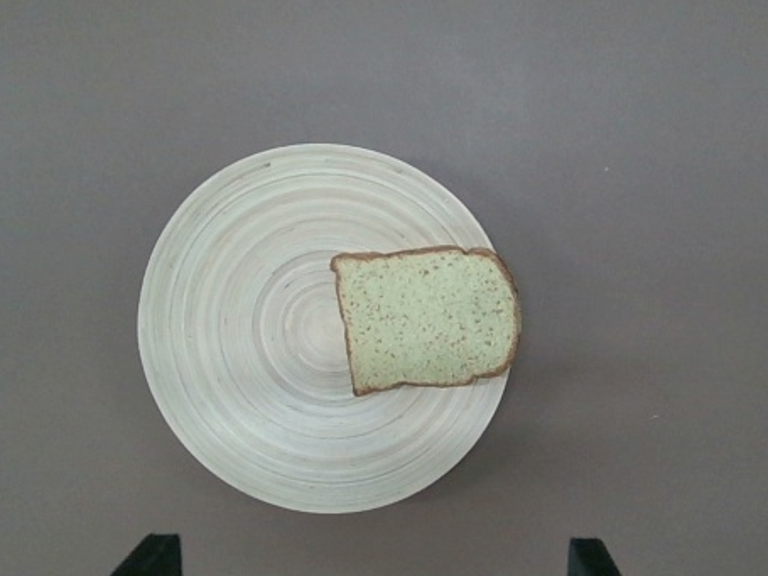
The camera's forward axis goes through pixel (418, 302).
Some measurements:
Question: What are the components, in millimeters, of the vector that starts at the fingertips and ends at the bread? Use camera axes x right, y up, z backward.
Answer: (20, 54, -343)

